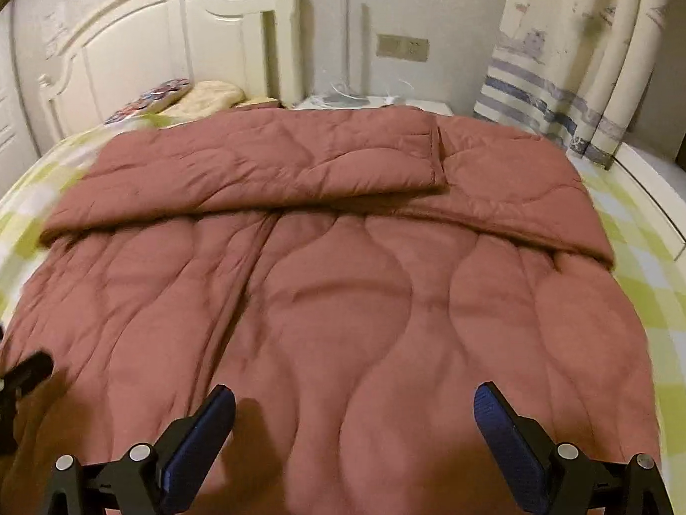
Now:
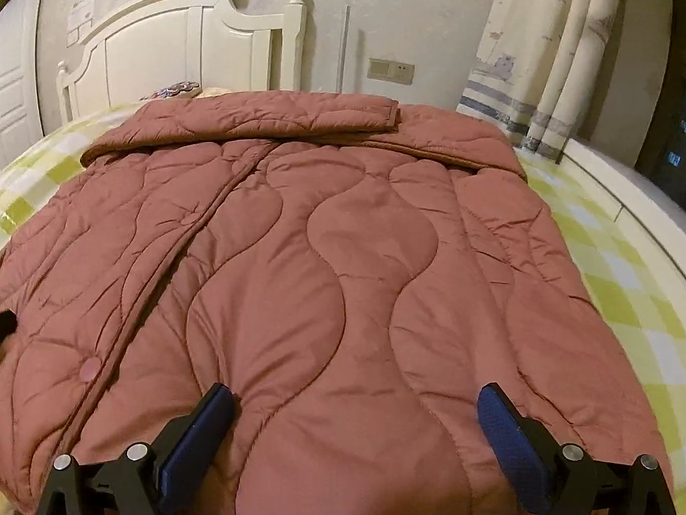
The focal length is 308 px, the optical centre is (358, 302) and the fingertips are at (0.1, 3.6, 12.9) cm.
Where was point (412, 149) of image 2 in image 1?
[471, 222]
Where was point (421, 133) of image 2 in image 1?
[478, 186]
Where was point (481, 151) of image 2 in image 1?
[562, 223]
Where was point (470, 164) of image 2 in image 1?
[550, 245]
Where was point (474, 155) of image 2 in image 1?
[554, 231]
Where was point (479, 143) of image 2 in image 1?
[556, 202]
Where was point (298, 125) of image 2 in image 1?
[300, 191]
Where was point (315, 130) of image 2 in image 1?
[328, 197]
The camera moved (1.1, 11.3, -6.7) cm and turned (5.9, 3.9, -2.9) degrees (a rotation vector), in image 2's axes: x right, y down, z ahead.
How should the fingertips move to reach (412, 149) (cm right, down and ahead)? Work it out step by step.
Match in image 1: (471, 222)
Lens distortion: too large to triangulate
Depth by eye ~ 25.4 cm
Right of the camera ~ 4.9 cm
Down from the camera ~ -14.0 cm
Offset = (right, down, depth) - fingertips = (4.9, -14.0, 25.4) - (0.1, 3.6, 12.9) = (4.8, -17.6, 12.5) cm
Between the fingers? no
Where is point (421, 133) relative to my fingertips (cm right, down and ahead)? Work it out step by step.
Match in image 1: (478, 186)
Lens distortion: too large to triangulate
Depth by eye ~ 26.6 cm
Right of the camera ~ 6.2 cm
Down from the camera ~ -16.7 cm
Offset = (right, down, depth) - fingertips = (6.2, -16.7, 26.6) - (0.1, 3.6, 12.9) = (6.1, -20.3, 13.7) cm
Between the fingers? no
